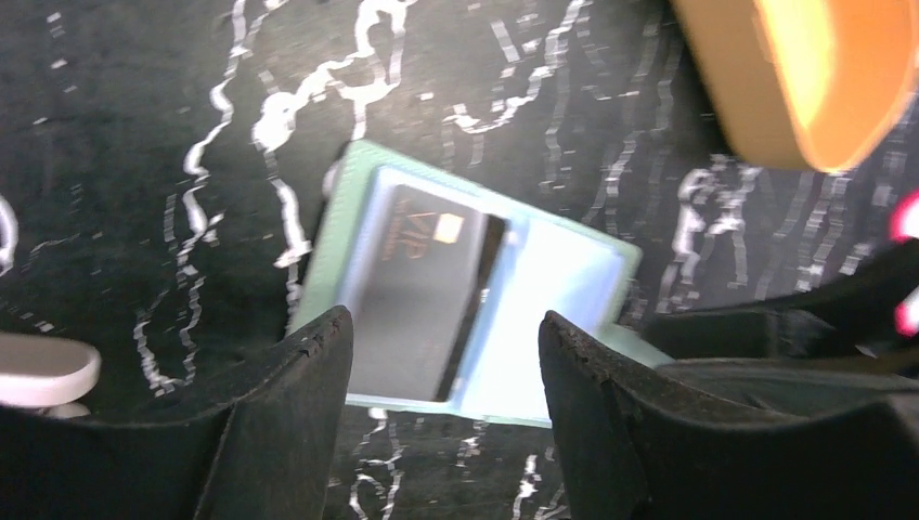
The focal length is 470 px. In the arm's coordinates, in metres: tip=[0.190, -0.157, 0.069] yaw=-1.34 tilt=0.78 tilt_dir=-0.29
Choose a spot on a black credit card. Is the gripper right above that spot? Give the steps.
Black credit card: pixel (423, 286)
Where the gripper would land: (392, 284)
Gap right in the picture ~ 0.013 m
Gap up in the picture ~ -0.002 m
Picture right, in the arm's axes = (cos(yaw), sin(yaw)) = (cos(-1.34), sin(-1.34)) = (0.229, -0.973)
Picture up, in the arm's axes = (-sin(yaw), cos(yaw)) = (0.973, 0.229)
Move = gap right * picture right + gap up * picture up = 0.013 * (0.229, -0.973) + (-0.002) * (0.973, 0.229) = (0.001, -0.013) m
Goal = tip + move = (0.190, -0.157) + (0.001, -0.013) = (0.191, -0.170) m
Distance to move = sqrt(0.001**2 + (-0.013)**2) = 0.013 m
Lined up (within 0.02 m)? 0.013 < 0.02, so yes
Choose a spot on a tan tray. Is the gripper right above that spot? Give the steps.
Tan tray: pixel (805, 62)
Where the gripper would land: (392, 284)
Gap right in the picture ~ 0.245 m
Gap up in the picture ~ 0.105 m
Picture right, in the arm's axes = (cos(yaw), sin(yaw)) = (cos(-1.34), sin(-1.34)) = (0.229, -0.973)
Picture up, in the arm's axes = (-sin(yaw), cos(yaw)) = (0.973, 0.229)
Move = gap right * picture right + gap up * picture up = 0.245 * (0.229, -0.973) + 0.105 * (0.973, 0.229) = (0.158, -0.214) m
Goal = tip + move = (0.190, -0.157) + (0.158, -0.214) = (0.348, -0.371) m
Distance to move = sqrt(0.158**2 + (-0.214)**2) = 0.266 m
Lined up (within 0.02 m)? 0.266 >= 0.02, so no
